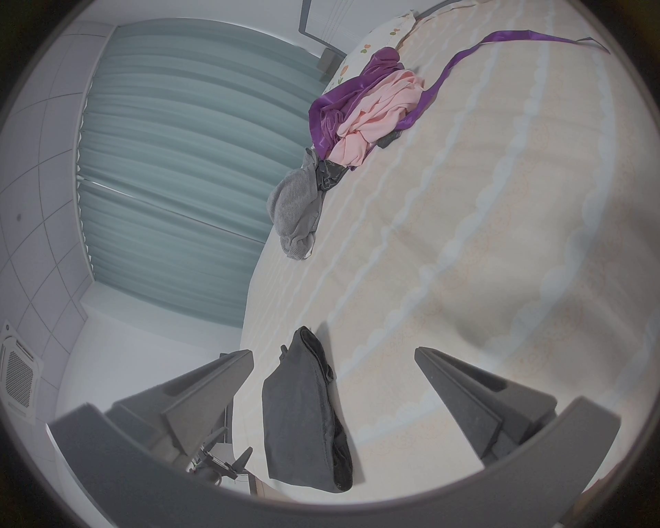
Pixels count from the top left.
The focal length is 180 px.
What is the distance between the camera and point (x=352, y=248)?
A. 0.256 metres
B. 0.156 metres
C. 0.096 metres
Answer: A.
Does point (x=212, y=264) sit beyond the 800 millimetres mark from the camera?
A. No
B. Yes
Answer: B.
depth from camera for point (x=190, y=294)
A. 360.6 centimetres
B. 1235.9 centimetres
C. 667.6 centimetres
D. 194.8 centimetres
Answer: D.
